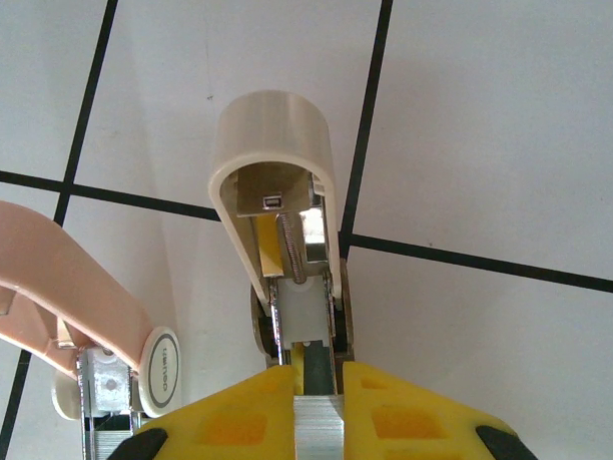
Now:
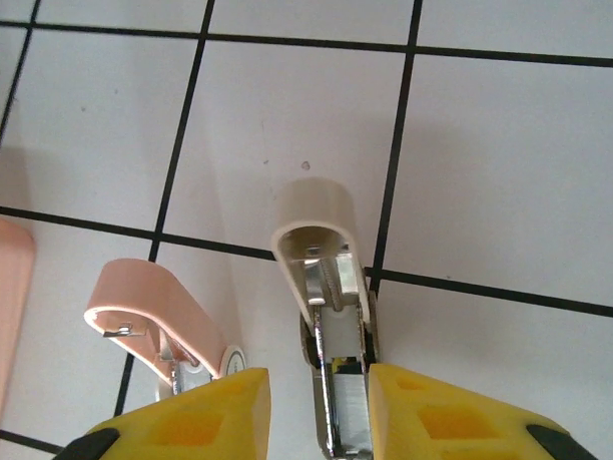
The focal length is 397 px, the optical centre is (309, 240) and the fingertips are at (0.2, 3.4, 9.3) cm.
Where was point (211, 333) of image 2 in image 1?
[129, 311]
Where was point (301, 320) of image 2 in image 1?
[253, 295]
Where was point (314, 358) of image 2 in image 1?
[268, 344]
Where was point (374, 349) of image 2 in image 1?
[346, 330]
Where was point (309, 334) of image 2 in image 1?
[262, 313]
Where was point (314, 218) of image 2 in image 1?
[273, 150]
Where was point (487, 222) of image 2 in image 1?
[476, 179]
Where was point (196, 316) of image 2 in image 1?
[104, 287]
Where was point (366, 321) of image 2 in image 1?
[336, 295]
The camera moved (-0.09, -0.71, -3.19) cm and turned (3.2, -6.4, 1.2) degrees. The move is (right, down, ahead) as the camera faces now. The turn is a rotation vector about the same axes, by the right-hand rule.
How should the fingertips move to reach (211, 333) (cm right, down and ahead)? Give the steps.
In image 1: (129, 311)
Lens distortion: small
Corrected for the turn = (129, 311) rotated by (-3.2, 6.4, -1.2) degrees = (180, 334)
Disparity in x = 180 - 211 = -31 px
Pixels from centre = 180 - 309 = -129 px
Depth = (focal length × move right - pixels from centre × move ahead) / disparity = (397 × (-0.09) - (-129) × (-3.19)) / (-31) = (-35.73 - 411.51) / (-31) = -447.24 / (-31) = 14.4 cm
Right of the camera = (x - centre x) × depth / focal length = (211 - 309) × 14.4 / 397 = -3.6 cm
Down from the camera = (y - centre y) × depth / focal length = (333 - 240) × 14.4 / 397 = 3.4 cm
Offset = (right, down, depth) - fingertips = (-3.6, 3.4, 14.4) - (0.2, 3.4, 9.3) = (-3.8, 0.0, 5.1) cm
If I closed now, would that point be between the fingertips? no
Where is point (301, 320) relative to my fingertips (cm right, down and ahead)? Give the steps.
In image 1: (253, 295)
Lens distortion: small
Corrected for the turn = (253, 295) rotated by (-3.2, 6.4, -1.2) degrees = (299, 318)
Disparity in x = 299 - 301 = -2 px, too small to triangulate
Estimated depth ≈ 15.5 cm
Right of the camera = (x - centre x) × depth / focal length = (301 - 309) × 15.5 / 397 = -0.3 cm
Down from the camera = (y - centre y) × depth / focal length = (320 - 240) × 15.5 / 397 = 3.1 cm
Offset = (right, down, depth) - fingertips = (-0.3, 3.1, 15.5) - (0.2, 3.4, 9.3) = (-0.5, -0.3, 6.2) cm
If I closed now, would that point be between the fingertips? no
